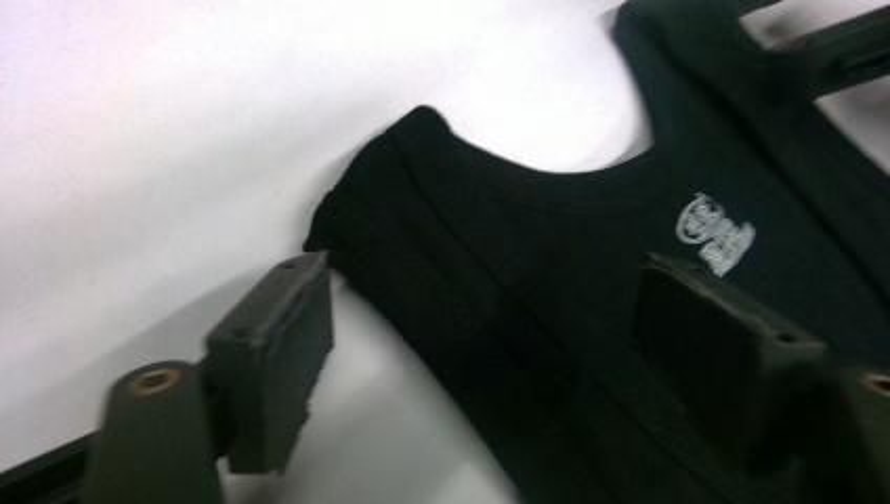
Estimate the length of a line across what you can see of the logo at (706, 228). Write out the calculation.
Physical span: about 2.5 cm
Edge pixels: (682, 210), (743, 255)
Span in pixels = sqrt((743 - 682)^2 + (255 - 210)^2) = 76 px
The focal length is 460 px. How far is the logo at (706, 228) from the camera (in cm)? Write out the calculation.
Depth = focal length * physical span / span in pixels = 460 * 2.5 / 76 = 15.1 cm
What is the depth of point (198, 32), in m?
0.132
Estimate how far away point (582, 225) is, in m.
0.138
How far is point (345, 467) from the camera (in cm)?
9.7
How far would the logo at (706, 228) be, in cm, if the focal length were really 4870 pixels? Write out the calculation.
Depth = focal length * physical span / span in pixels = 4870 * 2.5 / 76 = 160.2 cm
